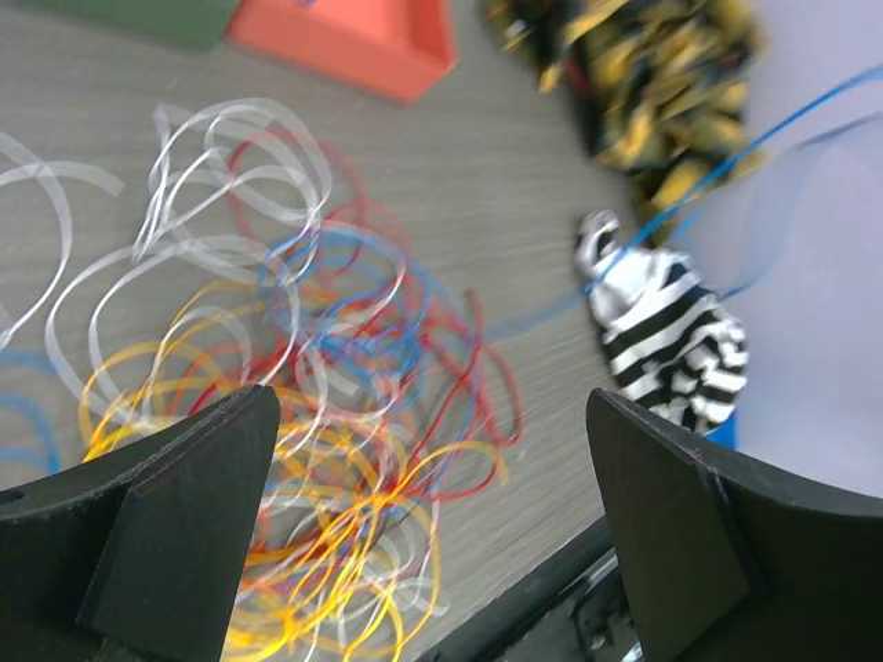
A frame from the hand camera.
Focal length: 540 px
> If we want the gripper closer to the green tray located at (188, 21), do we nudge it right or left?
left
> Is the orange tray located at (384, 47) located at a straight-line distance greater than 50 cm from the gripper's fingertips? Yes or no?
No
